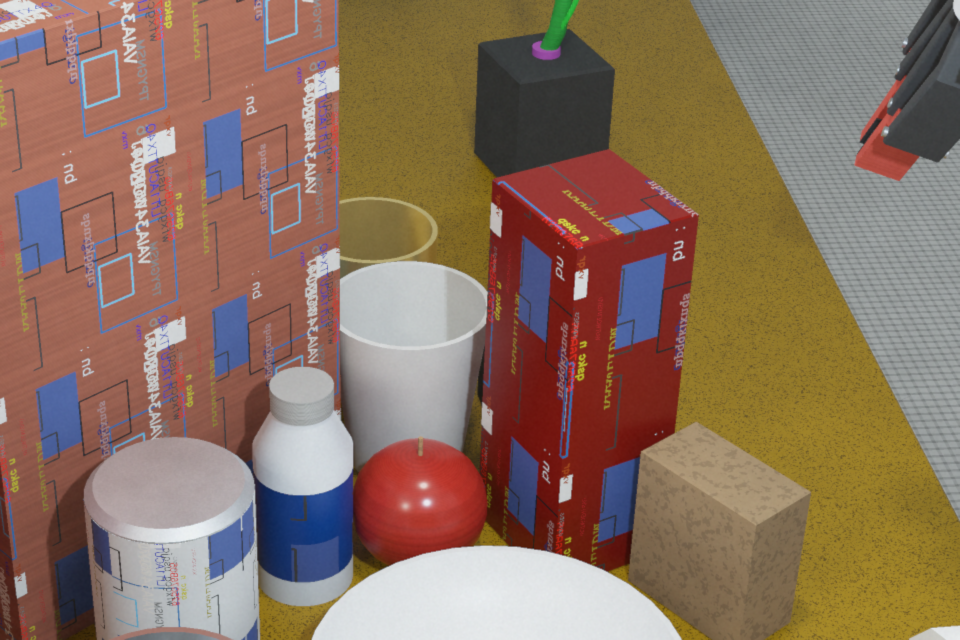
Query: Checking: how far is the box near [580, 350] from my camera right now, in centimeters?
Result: That's 87.6 centimeters.
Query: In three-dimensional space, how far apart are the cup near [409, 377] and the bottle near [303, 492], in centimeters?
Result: Somewhere around 9.8 centimeters.
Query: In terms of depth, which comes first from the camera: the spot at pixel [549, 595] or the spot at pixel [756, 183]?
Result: The spot at pixel [549, 595] is nearer.
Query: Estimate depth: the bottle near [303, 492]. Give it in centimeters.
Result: That's 89.8 centimeters.
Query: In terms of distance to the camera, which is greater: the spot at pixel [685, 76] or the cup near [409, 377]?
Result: That's the spot at pixel [685, 76].
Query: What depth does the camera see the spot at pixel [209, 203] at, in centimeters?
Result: It's roughly 86.0 centimeters from the lens.
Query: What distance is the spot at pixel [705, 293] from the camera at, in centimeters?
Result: About 119.6 centimeters.
